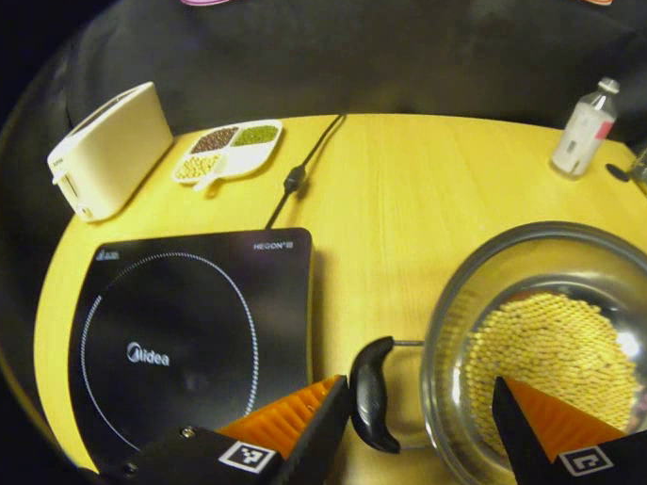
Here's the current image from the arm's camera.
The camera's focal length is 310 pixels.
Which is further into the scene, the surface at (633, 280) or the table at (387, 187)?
table at (387, 187)

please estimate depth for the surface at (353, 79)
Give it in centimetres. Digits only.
42.1

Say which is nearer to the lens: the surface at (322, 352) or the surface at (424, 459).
surface at (424, 459)

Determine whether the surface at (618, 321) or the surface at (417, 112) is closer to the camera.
surface at (618, 321)

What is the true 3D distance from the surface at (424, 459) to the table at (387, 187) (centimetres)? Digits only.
31.3

